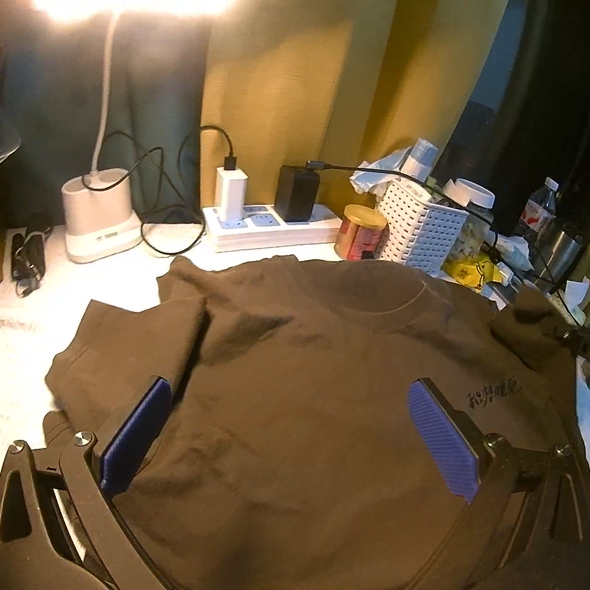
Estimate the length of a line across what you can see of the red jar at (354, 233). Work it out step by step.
True size ≈ 5.3 cm
Opposite edges: (339, 229), (380, 240)
Size in pixels = sqrt((380 - 339)^2 + (240 - 229)^2) = 42 px
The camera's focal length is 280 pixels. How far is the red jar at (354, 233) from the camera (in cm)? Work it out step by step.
Depth = focal length * true size / size in pixels = 280 * 5.3 / 42 = 35.3 cm
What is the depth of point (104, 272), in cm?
24.9
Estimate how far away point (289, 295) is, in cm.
27.0
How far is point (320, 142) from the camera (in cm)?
30.6
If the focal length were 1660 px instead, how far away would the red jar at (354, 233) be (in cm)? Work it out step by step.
Depth = focal length * true size / size in pixels = 1660 * 5.3 / 42 = 209.5 cm
